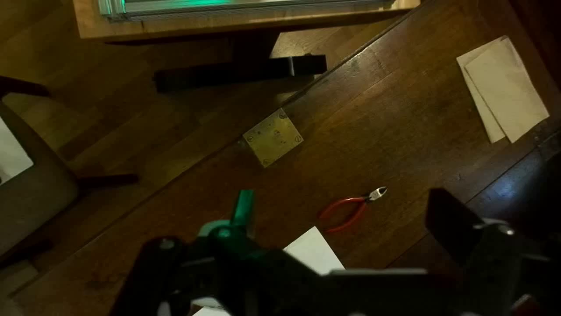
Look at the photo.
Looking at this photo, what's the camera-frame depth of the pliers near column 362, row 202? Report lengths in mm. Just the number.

556

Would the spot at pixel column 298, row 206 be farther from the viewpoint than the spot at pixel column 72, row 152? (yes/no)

No.

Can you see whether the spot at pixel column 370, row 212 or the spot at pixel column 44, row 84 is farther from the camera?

spot at pixel column 44, row 84

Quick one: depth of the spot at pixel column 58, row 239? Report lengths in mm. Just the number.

1194

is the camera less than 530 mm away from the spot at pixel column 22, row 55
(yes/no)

No.

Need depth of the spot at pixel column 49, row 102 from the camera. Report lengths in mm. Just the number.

1184

